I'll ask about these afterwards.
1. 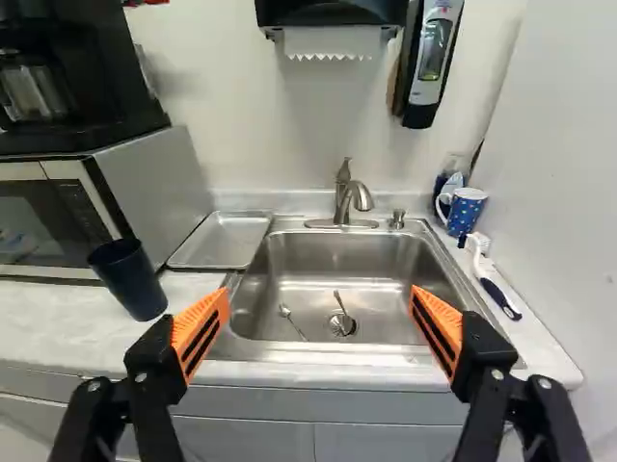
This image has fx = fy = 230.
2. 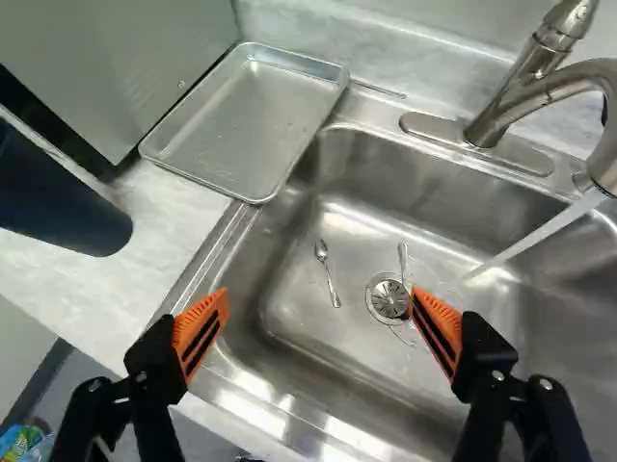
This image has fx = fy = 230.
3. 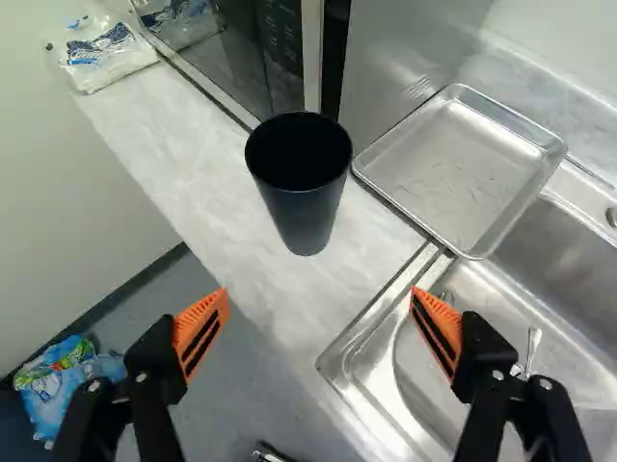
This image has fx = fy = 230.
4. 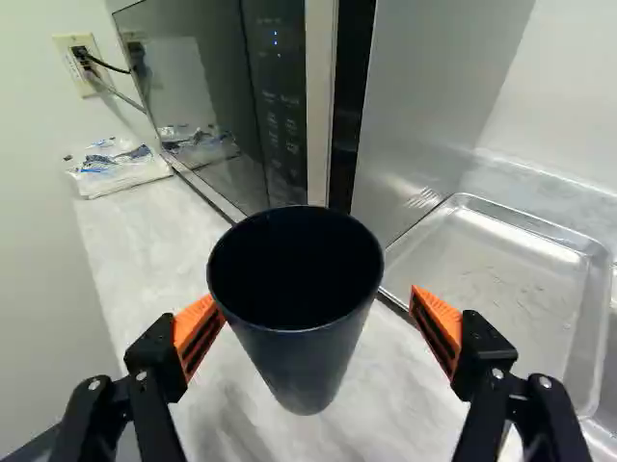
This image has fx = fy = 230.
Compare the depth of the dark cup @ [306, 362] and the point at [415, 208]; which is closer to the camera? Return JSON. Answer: {"estimate": "dark cup @ [306, 362]"}
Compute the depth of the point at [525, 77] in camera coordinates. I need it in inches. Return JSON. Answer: {"estimate_in": 13.7}
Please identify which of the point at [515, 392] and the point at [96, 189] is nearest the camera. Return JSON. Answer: {"estimate": "point at [515, 392]"}
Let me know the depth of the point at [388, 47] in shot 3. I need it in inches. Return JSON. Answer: {"estimate_in": 8.9}
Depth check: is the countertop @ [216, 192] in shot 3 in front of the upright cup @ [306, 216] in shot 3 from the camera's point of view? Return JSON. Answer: {"estimate": false}
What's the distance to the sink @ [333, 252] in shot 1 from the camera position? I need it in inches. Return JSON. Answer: {"estimate_in": 29.9}
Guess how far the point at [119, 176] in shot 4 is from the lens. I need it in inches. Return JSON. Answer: {"estimate_in": 17.9}
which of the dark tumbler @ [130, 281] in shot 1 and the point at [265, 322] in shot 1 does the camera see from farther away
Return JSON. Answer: {"estimate": "point at [265, 322] in shot 1"}
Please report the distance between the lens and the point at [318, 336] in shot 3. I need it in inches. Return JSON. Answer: {"estimate_in": 11.2}
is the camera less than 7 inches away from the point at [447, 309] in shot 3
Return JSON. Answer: {"estimate": true}
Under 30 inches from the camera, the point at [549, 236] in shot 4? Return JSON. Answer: {"estimate": true}
